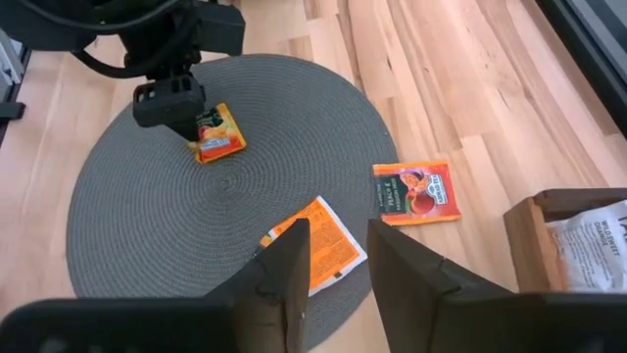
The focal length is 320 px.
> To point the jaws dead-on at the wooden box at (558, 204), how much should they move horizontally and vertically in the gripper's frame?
The sideways and vertical offset from the gripper's axis to the wooden box at (558, 204) is 183 mm to the right and 49 mm down.
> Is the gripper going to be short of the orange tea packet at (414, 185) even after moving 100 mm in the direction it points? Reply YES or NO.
YES.
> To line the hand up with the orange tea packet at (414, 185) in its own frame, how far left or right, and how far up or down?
The alignment correction needed for the orange tea packet at (414, 185) in the gripper frame is 94 mm to the right and 64 mm down.
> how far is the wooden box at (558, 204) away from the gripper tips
That's about 228 mm.
